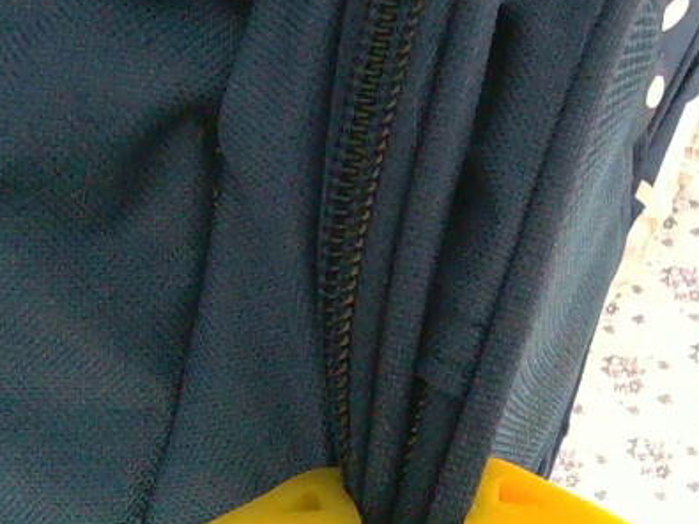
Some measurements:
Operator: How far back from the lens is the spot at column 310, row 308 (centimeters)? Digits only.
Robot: 8.5
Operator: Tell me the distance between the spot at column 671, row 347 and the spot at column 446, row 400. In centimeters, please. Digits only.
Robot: 65.5
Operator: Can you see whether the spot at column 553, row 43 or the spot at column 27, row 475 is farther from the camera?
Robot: spot at column 27, row 475
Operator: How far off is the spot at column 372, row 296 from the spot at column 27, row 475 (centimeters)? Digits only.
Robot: 7.3
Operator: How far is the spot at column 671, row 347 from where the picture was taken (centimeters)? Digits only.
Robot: 65.3
